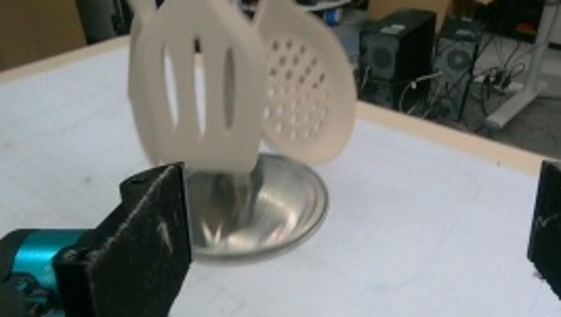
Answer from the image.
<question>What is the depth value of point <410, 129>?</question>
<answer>48.1 cm</answer>
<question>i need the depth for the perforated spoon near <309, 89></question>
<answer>31.1 cm</answer>
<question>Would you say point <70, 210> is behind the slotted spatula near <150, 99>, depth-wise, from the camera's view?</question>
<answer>yes</answer>
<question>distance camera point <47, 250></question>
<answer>7.8 cm</answer>
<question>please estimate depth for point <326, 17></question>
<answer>288.8 cm</answer>
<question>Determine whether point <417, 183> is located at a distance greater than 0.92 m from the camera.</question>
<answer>no</answer>
